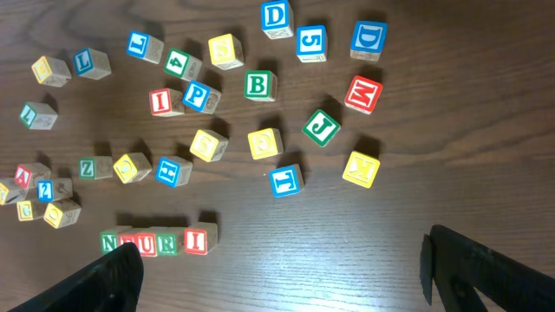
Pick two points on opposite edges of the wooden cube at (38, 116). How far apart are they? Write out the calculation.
True size ≈ 3.9 cm
Edge pixels: (38, 103), (38, 129)
Apparent size = 129 - 103 = 26 px
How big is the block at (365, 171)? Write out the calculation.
True size ≈ 3.0 cm
Edge pixels: (347, 164), (375, 175)
Apparent size = √((375 - 347)² + (175 - 164)²) = 30 px
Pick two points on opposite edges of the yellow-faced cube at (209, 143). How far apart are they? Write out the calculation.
True size ≈ 3.5 cm
Edge pixels: (202, 159), (215, 132)
Apparent size = √((215 - 202)² + (159 - 132)²) = 30 px
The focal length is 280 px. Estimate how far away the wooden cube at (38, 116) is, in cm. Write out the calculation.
Depth = focal length × true size / apparent size = 280 × 3.9 / 26 = 42.0 cm
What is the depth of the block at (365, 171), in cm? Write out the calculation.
Depth = focal length × true size / apparent size = 280 × 3.0 / 30 = 28.0 cm
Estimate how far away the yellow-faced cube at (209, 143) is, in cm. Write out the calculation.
Depth = focal length × true size / apparent size = 280 × 3.5 / 30 = 32.7 cm
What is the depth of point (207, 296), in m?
0.380
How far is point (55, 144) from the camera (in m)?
0.440
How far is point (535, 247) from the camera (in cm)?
27.4
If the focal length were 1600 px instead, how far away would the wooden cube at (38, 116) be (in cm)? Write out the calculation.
Depth = focal length × true size / apparent size = 1600 × 3.9 / 26 = 240.0 cm
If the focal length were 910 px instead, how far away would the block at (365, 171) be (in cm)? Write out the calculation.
Depth = focal length × true size / apparent size = 910 × 3.0 / 30 = 91.0 cm
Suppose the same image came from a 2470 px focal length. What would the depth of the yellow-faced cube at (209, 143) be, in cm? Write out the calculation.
Depth = focal length × true size / apparent size = 2470 × 3.5 / 30 = 288.2 cm
